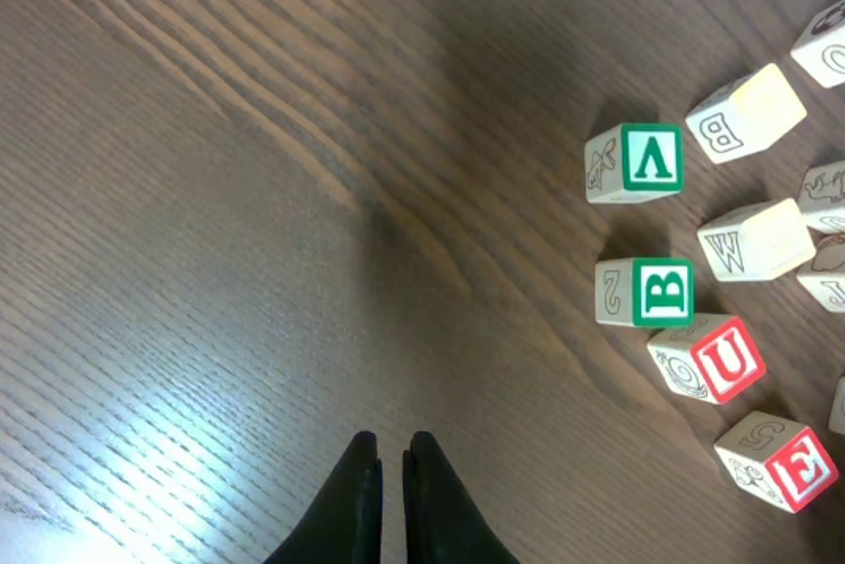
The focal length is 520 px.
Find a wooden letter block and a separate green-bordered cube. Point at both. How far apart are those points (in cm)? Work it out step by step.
Wooden letter block: pixel (771, 452), depth ≈ 23.3 cm
Separate green-bordered cube: pixel (662, 274), depth ≈ 22.4 cm
Offset in the image plane ≈ 9.9 cm
Depth offset = 23.3 - 22.4 = 0.9 cm
Straight-line distance = sqrt(offset in the image plane^2 + depth offset^2) = sqrt(9.9^2 + 0.9^2) = 9.9 cm
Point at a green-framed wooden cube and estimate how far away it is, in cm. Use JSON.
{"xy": [634, 160], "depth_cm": 22.4}
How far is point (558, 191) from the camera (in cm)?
25.0
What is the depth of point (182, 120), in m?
0.23
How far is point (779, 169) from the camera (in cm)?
26.9
